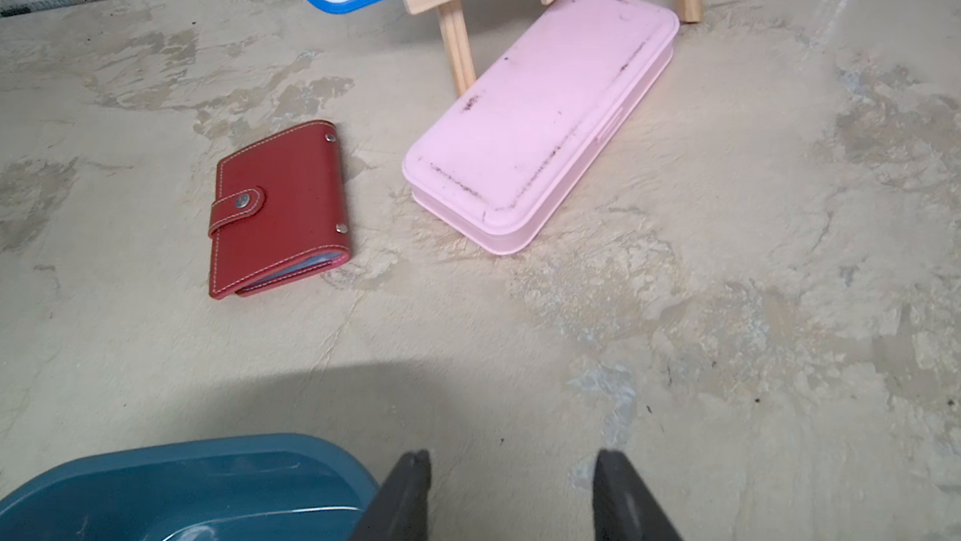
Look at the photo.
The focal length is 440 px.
For a straight-on approach to the storage box at (494, 166), what lateral and vertical repositioning does the gripper need first? I need it in mm.
Shift it 12 mm left and 4 mm up.
Estimate how much forward motion is left before the fingertips draw level with the storage box at (494, 166). I need it in mm.
It's 176 mm.
